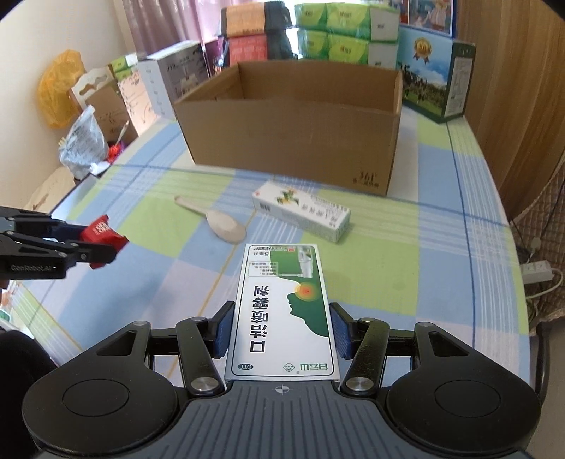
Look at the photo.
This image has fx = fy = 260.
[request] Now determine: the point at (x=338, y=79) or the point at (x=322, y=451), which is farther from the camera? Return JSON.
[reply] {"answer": "point at (x=338, y=79)"}
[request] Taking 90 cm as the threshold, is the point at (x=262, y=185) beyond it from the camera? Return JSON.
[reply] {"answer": false}
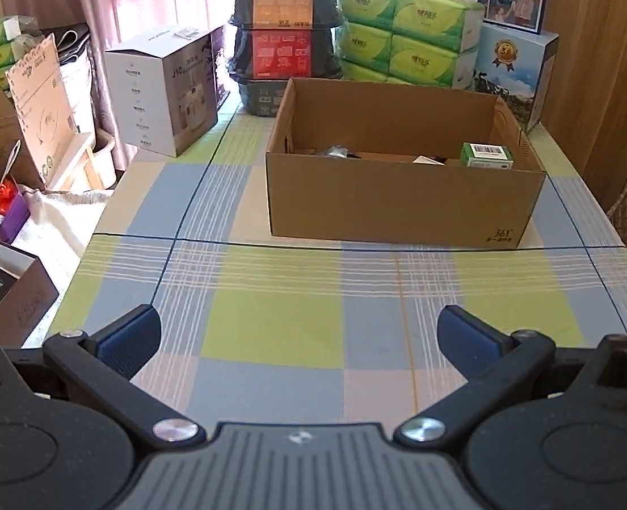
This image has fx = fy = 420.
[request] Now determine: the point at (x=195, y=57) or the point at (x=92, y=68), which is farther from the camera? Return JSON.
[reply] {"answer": "point at (x=92, y=68)"}
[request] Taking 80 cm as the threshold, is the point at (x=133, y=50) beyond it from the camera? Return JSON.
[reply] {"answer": false}
